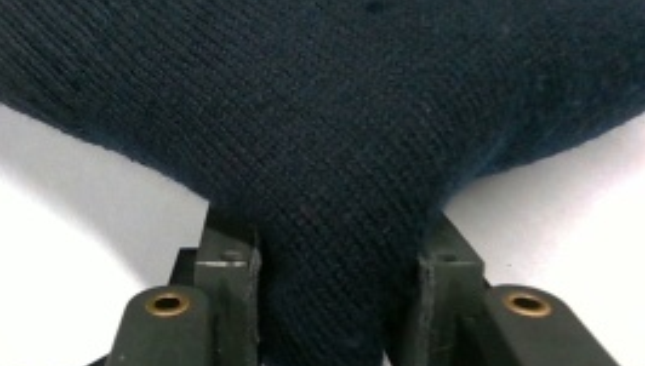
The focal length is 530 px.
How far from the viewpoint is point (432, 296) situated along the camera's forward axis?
0.242 feet

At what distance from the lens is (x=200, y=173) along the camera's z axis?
8.8cm

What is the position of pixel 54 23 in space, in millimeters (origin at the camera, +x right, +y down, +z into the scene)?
(-49, -29, 91)

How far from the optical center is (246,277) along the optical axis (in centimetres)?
7.3

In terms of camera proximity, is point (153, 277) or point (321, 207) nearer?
point (321, 207)

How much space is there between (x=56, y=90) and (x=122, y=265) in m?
0.05

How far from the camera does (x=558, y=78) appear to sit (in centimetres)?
9.7

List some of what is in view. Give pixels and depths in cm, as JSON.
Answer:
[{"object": "garment", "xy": [338, 294], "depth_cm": 7.9}]

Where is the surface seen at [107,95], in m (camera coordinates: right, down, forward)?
(-0.039, -0.016, 0.092)

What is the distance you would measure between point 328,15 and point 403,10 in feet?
0.04

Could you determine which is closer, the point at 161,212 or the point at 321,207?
the point at 321,207

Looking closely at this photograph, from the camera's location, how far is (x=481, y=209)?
0.14 metres

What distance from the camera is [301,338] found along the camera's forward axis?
0.08m

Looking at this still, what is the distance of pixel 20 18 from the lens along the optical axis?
0.09m

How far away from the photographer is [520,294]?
73mm

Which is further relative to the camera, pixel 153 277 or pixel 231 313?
pixel 153 277

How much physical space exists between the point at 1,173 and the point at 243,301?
9.3 cm

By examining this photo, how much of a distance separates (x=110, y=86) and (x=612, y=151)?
0.13 m
